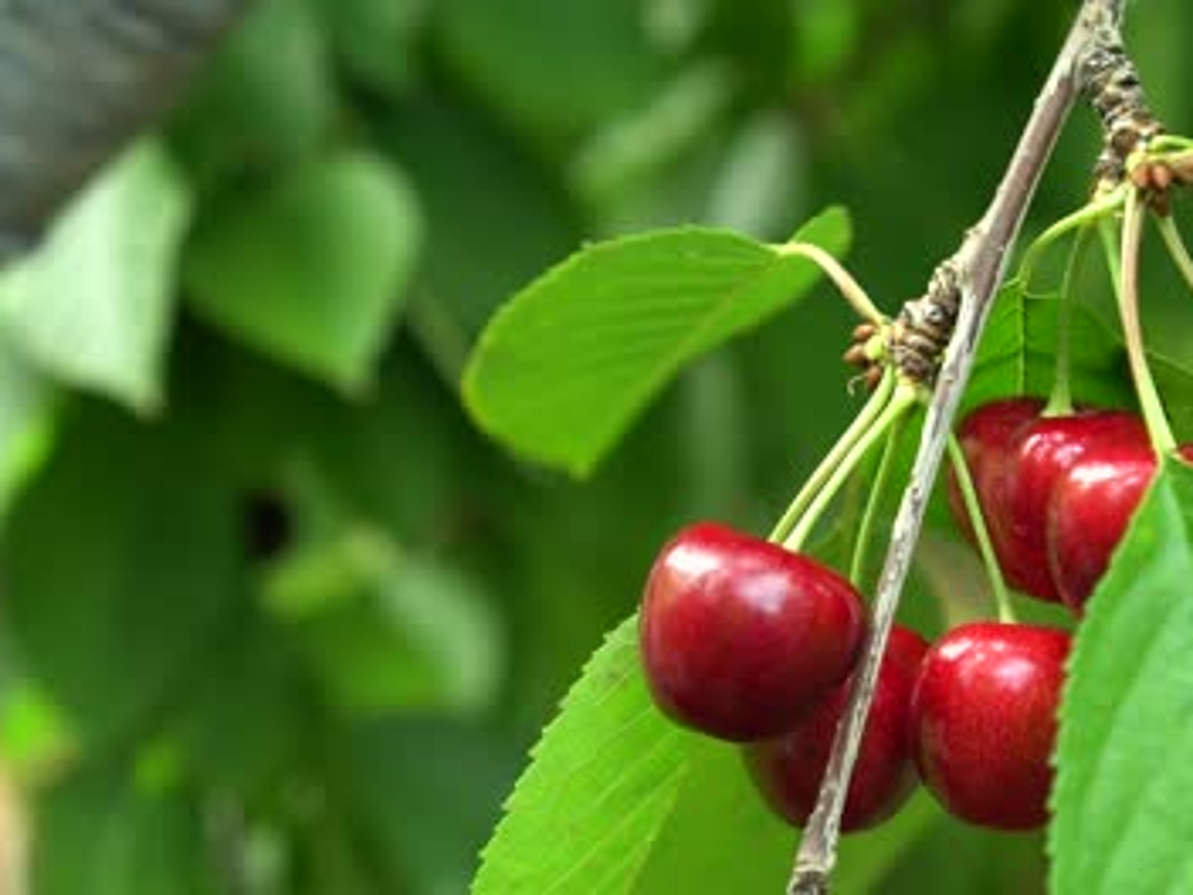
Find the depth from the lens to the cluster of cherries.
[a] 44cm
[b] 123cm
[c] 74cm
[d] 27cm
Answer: a
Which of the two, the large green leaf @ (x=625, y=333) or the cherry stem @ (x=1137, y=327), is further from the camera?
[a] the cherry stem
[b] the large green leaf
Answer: b
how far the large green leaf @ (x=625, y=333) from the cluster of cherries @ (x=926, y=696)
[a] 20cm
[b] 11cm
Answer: b
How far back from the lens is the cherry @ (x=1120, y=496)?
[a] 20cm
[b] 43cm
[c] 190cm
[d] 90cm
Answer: b
